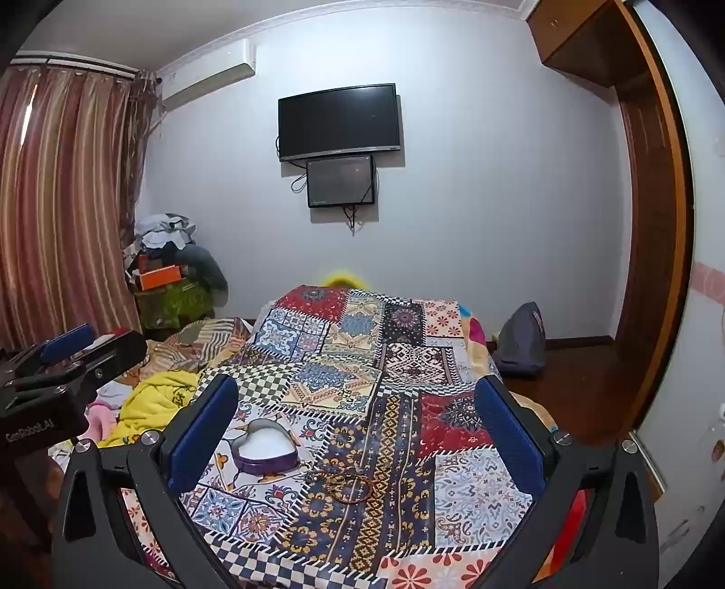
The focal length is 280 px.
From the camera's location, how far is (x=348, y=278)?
1.727 meters

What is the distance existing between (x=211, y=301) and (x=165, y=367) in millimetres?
1113

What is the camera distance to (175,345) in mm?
1120

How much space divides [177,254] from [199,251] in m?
0.159

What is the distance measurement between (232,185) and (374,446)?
1.816 metres

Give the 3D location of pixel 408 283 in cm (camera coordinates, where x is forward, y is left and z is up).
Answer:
(167.2, -33.1, 9.8)

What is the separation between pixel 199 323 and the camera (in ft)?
4.176

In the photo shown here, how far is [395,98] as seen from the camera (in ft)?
4.189

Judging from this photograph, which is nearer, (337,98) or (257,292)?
(337,98)

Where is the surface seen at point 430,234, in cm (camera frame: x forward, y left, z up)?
(155.4, -44.7, 37.5)

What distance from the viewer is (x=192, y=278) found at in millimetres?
1660

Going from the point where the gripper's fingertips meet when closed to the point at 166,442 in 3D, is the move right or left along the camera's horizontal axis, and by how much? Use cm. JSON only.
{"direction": "left", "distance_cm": 5.9}

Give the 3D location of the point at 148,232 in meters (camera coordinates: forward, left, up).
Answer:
(1.482, 1.382, 0.456)

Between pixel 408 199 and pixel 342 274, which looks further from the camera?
pixel 342 274

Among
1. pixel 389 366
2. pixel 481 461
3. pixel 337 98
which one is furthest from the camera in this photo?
pixel 337 98

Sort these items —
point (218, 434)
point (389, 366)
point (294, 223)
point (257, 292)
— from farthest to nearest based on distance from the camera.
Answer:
1. point (257, 292)
2. point (294, 223)
3. point (389, 366)
4. point (218, 434)

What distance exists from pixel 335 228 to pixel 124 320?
1591 millimetres

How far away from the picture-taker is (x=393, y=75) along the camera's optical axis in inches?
50.16

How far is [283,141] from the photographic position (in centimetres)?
145.4

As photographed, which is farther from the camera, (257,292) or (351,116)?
(257,292)

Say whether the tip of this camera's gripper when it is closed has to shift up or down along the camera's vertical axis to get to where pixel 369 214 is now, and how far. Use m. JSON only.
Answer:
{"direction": "up", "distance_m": 0.534}

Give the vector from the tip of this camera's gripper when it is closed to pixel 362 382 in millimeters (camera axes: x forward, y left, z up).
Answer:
(417, -16, -129)

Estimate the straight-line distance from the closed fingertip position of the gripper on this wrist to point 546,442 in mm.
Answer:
89

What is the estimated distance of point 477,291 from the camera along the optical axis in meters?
1.605

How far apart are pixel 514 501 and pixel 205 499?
1.294ft

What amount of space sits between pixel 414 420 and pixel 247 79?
7.066 ft

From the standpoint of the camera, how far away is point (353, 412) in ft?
1.496
